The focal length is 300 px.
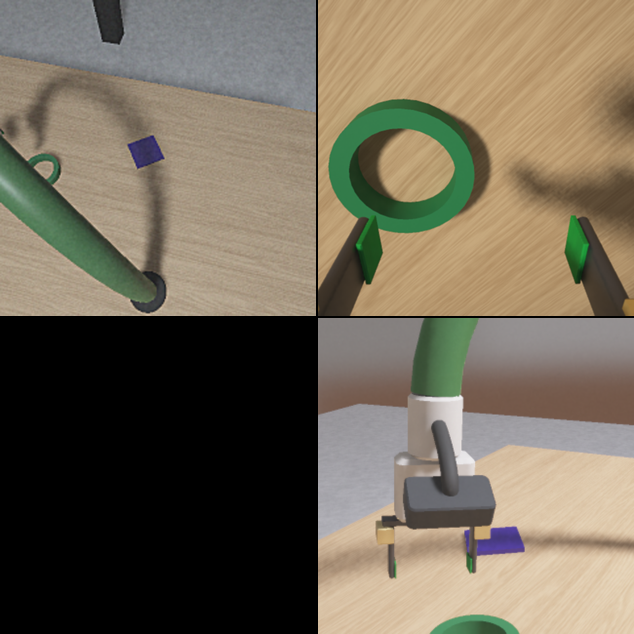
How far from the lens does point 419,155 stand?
9.33 inches

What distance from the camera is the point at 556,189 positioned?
10.34 inches

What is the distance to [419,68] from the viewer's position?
0.208m

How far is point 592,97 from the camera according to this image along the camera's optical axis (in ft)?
0.745

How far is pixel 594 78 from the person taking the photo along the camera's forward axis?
221 millimetres

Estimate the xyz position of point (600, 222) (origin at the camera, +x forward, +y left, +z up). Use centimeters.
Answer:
(28.3, -11.9, -6.1)

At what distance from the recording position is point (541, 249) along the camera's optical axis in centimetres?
29.3

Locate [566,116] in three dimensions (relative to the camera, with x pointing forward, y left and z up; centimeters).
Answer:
(23.3, -7.1, 3.2)

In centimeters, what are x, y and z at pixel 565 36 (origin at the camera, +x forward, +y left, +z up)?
(20.6, -6.3, 8.4)

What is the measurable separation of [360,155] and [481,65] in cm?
11.6

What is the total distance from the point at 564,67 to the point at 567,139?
0.189ft

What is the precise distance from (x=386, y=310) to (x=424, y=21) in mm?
281

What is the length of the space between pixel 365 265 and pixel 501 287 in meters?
0.242

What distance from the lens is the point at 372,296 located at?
0.990 ft

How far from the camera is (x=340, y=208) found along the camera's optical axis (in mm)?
253

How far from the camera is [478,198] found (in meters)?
0.260
